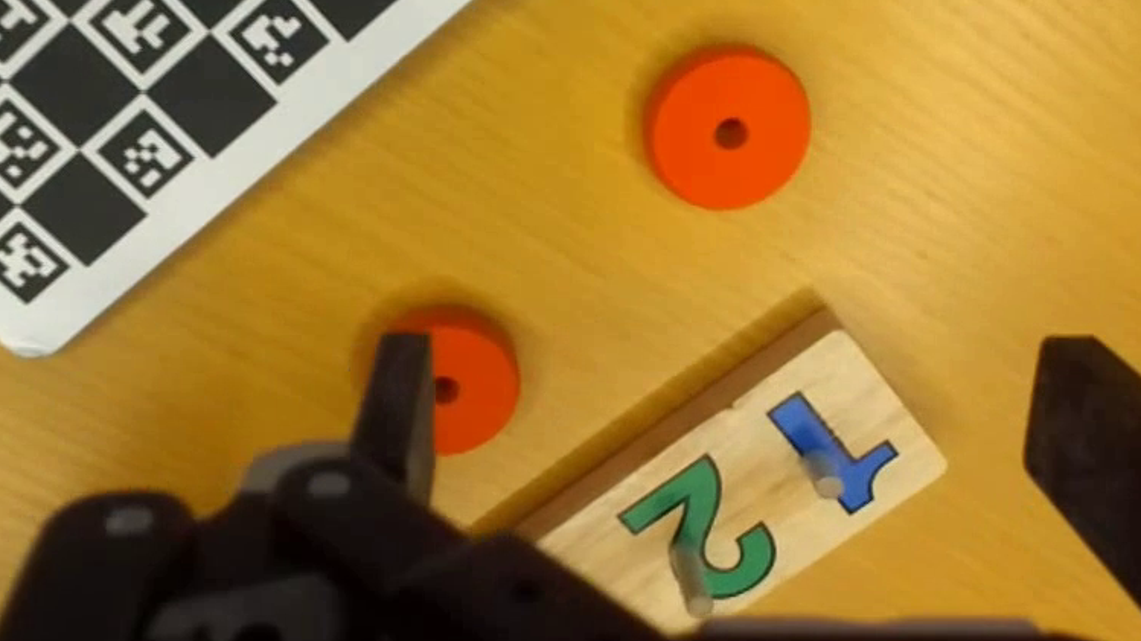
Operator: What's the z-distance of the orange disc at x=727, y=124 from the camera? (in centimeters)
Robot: 25.2
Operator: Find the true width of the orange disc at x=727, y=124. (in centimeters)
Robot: 3.6
